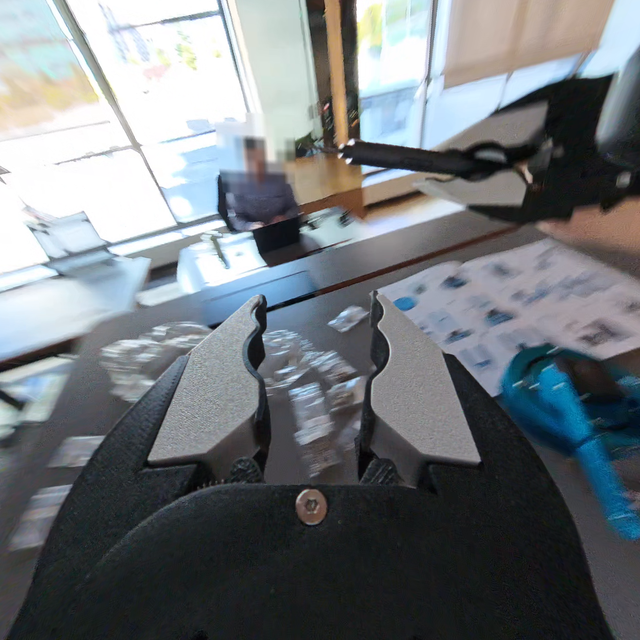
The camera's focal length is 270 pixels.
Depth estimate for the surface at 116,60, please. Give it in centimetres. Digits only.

232

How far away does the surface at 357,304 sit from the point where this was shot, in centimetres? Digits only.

54

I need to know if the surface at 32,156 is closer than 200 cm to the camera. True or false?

false

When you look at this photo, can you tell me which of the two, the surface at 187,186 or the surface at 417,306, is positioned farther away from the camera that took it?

surface at 187,186

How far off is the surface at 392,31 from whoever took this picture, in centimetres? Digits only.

282

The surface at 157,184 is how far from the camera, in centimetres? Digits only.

292

